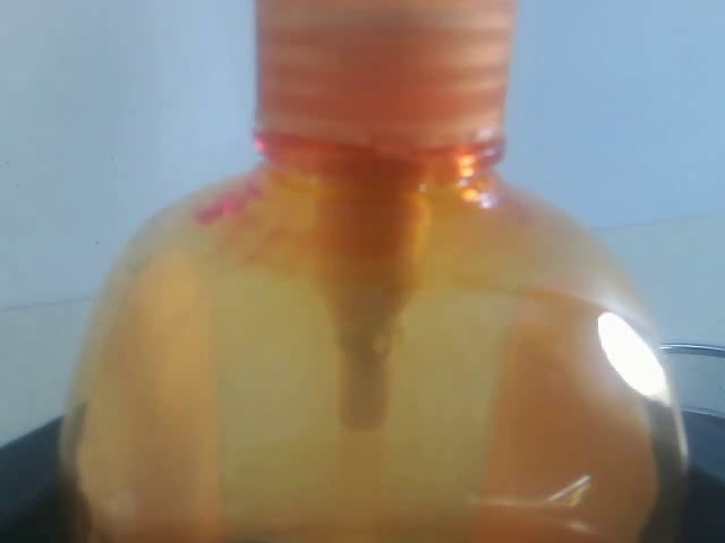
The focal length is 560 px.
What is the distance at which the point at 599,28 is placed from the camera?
0.479 metres

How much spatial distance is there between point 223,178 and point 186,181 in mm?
28

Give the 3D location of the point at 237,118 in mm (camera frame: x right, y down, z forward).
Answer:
(-91, -95, 415)

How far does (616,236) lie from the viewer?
1.956 ft

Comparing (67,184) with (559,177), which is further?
(559,177)

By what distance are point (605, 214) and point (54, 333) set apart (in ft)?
1.703

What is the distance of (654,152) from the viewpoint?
0.572 metres

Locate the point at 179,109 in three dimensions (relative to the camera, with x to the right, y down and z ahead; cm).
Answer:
(-12.8, -9.8, 39.8)

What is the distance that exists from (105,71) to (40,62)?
0.038 meters

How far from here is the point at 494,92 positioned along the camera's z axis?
0.481 meters

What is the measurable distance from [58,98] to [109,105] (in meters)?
0.030

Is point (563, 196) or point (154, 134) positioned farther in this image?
point (563, 196)

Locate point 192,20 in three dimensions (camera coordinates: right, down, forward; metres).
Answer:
(-0.111, -0.150, 0.373)

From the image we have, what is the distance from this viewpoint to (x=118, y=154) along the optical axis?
399mm

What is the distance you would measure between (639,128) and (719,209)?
19.1 centimetres

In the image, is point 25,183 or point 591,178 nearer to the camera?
point 25,183

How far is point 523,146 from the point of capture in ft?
1.688

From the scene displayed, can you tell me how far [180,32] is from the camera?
37.4cm

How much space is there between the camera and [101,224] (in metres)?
0.419

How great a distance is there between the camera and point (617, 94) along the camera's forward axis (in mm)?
520

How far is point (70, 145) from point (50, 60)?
5.6cm
